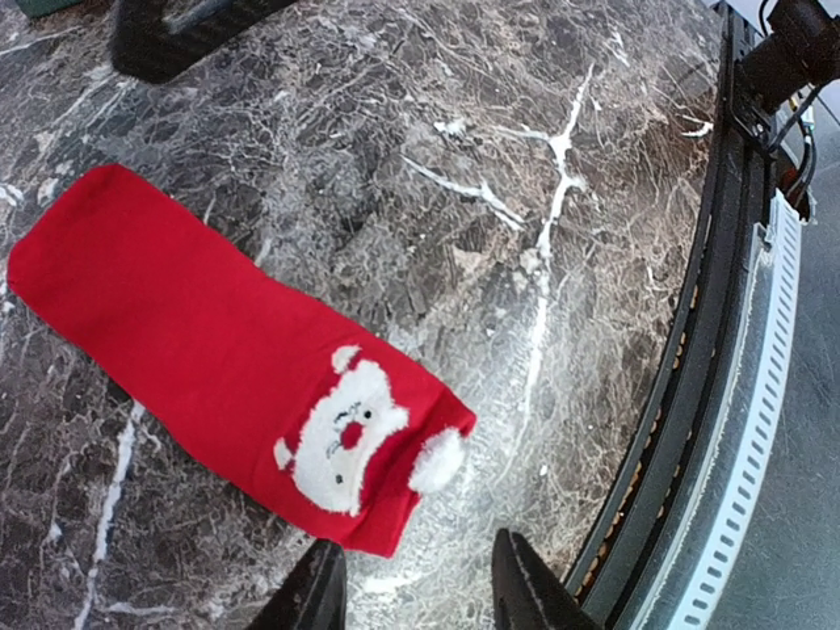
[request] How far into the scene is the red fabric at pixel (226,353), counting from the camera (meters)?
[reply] 0.169
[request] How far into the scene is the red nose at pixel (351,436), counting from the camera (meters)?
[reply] 0.175
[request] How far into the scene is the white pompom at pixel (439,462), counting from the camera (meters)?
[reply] 0.161
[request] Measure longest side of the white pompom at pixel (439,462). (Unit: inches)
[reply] 1.1
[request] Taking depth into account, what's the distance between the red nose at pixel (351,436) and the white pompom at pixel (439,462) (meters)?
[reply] 0.038
